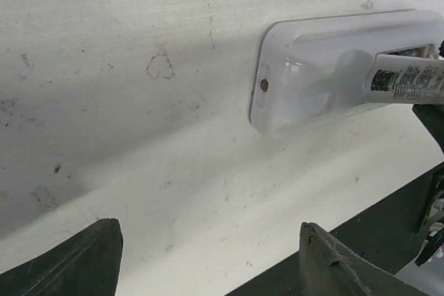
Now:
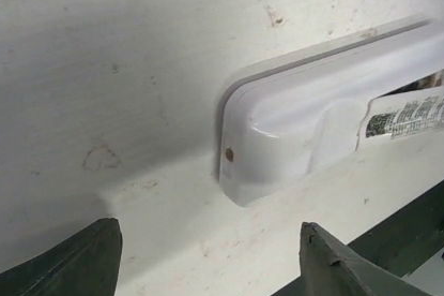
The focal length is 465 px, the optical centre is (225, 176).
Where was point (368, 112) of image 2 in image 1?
[374, 65]
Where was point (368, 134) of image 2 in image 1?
[373, 88]
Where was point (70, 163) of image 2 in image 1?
[137, 64]
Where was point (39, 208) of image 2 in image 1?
[106, 104]
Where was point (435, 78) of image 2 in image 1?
[425, 52]
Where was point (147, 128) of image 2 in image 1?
[198, 46]
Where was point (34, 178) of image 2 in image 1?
[108, 71]
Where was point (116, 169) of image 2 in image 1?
[169, 82]
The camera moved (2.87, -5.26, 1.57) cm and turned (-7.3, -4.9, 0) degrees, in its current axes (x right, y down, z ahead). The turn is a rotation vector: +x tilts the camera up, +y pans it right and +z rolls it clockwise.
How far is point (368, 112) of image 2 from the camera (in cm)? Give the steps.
In image 1: (374, 65)
Lens distortion: small
Without the rotation = (374, 65) rotated by (7.3, 4.9, 0) degrees = (426, -5)
Shift in y = -5 - 112 = -117 px
Pixels from centre = -5 - 176 = -181 px
Depth = (focal length × move down - pixels from centre × move ahead) / shift = (465 × (-5.26) - (-181) × 1.57) / (-117) = (-2445.9 - (-284.17)) / (-117) = -2161.73 / (-117) = 18.5 cm
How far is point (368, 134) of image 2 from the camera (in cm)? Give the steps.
In image 1: (373, 88)
Lens distortion: small
Without the rotation = (373, 88) rotated by (7.3, 4.9, 0) degrees = (424, 21)
Shift in y = 21 - 134 = -113 px
Pixels from centre = 21 - 176 = -155 px
Depth = (focal length × move down - pixels from centre × move ahead) / shift = (465 × (-5.26) - (-155) × 1.57) / (-113) = (-2445.9 - (-243.35)) / (-113) = -2202.55 / (-113) = 19.5 cm
